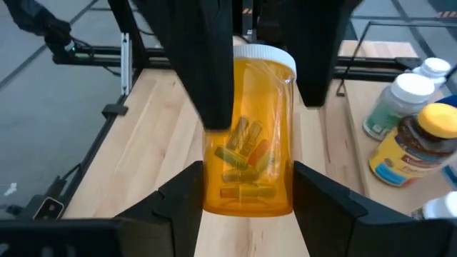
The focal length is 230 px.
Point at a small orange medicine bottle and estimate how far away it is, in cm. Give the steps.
Pixel: (248, 150)
Edge pixels: (246, 216), (251, 44)
Span in pixels = √((251 - 246)² + (216 - 44)²) = 172 px
True span ≈ 6.8 cm
Distance from the camera = focal length × true span / span in pixels = 230 × 6.8 / 172 = 9.1 cm
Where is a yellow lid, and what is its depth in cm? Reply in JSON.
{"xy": [437, 117], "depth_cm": 28.4}
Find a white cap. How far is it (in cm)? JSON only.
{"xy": [411, 88], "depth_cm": 34.5}
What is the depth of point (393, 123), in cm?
38.0
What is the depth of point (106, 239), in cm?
3.5
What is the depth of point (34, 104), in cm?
180.9
